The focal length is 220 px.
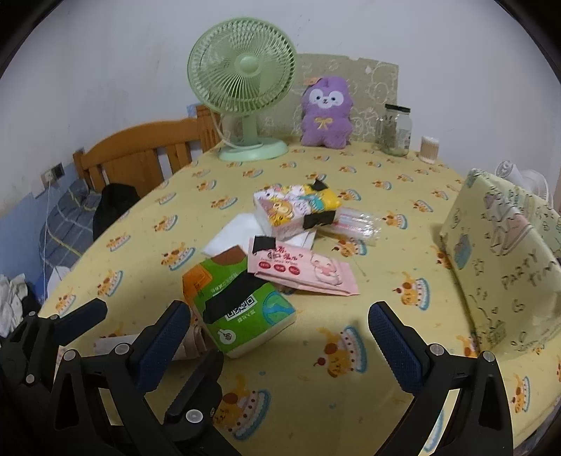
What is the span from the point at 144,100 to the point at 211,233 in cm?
75.6

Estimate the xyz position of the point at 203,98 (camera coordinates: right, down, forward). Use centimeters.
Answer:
(-14.2, -26.7, 32.2)

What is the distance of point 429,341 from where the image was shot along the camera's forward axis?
121mm

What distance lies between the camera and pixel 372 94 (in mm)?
485

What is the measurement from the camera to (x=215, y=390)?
0.079 metres

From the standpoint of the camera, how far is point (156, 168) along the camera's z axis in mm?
741

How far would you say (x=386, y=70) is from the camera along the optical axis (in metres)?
0.423

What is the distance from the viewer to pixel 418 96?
44.3cm

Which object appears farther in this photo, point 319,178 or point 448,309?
point 319,178

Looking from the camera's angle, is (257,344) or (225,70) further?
(225,70)

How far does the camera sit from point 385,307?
98 millimetres

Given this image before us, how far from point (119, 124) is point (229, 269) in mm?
967

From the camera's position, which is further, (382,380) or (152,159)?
(152,159)

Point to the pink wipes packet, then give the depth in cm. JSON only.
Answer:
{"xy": [301, 269], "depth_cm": 15.5}

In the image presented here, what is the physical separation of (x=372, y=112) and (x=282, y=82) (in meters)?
0.330

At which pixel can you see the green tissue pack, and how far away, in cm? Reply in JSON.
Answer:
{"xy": [242, 308], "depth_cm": 13.1}

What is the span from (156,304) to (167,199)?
21.6 centimetres

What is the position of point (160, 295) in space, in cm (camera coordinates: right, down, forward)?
(-10.8, 4.9, 17.2)

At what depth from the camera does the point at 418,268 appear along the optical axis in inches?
7.09
